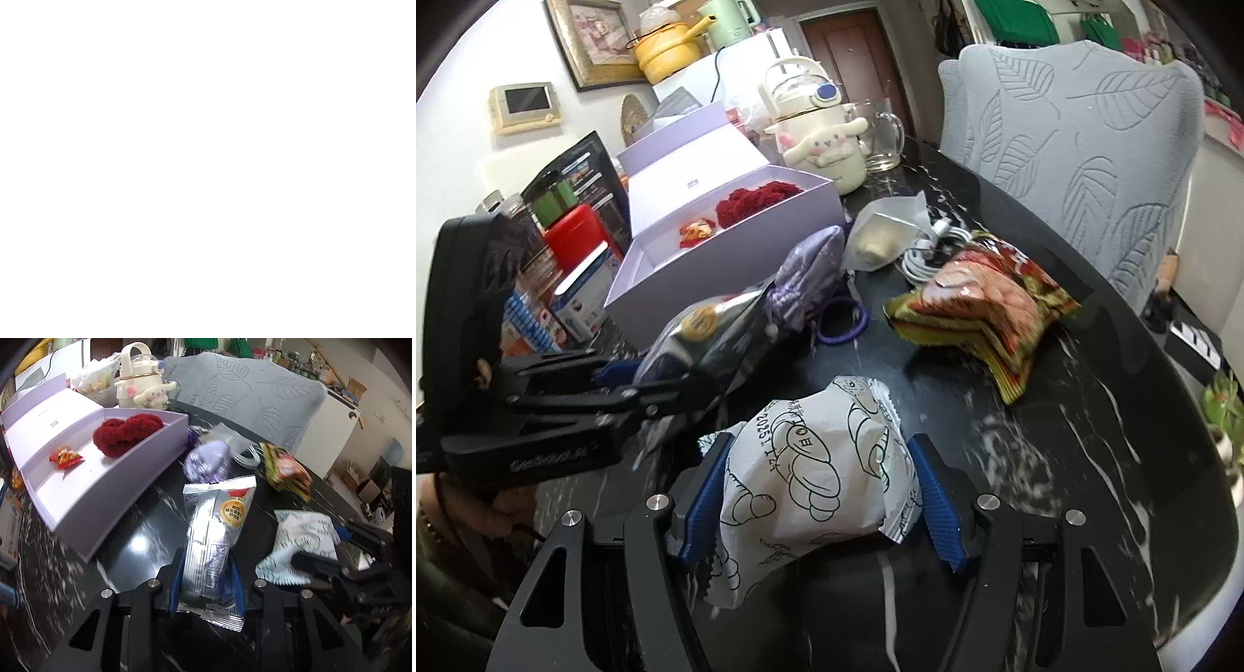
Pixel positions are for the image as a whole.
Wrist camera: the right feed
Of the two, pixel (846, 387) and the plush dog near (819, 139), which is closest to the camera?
pixel (846, 387)

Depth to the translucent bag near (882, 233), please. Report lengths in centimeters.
19.2

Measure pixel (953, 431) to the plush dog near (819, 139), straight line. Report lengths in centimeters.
31.2

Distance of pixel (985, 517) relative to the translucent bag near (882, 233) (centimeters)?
17.3

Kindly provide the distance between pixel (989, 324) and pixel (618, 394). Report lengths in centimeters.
17.0

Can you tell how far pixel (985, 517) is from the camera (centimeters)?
6.7

